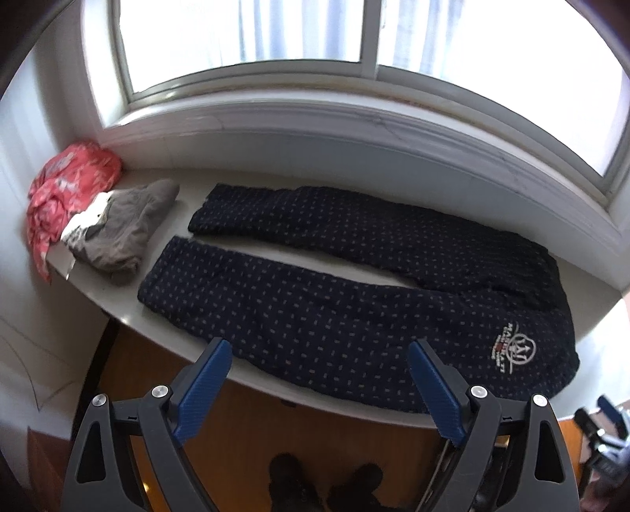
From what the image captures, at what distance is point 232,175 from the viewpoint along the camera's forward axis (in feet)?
1.798

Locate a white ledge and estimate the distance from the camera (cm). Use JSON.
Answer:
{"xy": [129, 311], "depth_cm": 33.0}

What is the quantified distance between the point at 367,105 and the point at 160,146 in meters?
0.566

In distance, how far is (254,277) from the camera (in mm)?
352

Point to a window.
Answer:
[252, 35]

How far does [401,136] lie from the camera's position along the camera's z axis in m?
0.379

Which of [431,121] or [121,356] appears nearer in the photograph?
[431,121]

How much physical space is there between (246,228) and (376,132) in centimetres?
29.2

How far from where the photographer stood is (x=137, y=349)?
3.347ft

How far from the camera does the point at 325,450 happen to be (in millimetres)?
824

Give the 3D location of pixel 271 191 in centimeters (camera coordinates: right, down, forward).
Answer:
(-9.3, -15.5, 48.2)

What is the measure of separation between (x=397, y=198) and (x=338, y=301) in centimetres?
29.2

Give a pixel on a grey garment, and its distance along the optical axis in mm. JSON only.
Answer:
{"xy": [126, 228], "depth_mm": 387}

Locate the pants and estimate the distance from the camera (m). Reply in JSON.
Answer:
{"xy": [348, 321], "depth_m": 0.316}

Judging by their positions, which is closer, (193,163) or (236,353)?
(236,353)

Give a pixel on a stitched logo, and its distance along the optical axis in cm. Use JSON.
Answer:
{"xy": [512, 348], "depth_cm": 26.7}

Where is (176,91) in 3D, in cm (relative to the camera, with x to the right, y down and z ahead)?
(-40.1, -50.4, 47.7)

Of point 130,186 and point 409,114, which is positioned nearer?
point 409,114

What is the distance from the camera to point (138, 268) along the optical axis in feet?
1.251

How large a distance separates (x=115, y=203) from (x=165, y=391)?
58.7cm

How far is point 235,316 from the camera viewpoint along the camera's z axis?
31.8 centimetres

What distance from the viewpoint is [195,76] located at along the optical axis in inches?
17.74

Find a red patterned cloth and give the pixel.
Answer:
(66, 189)
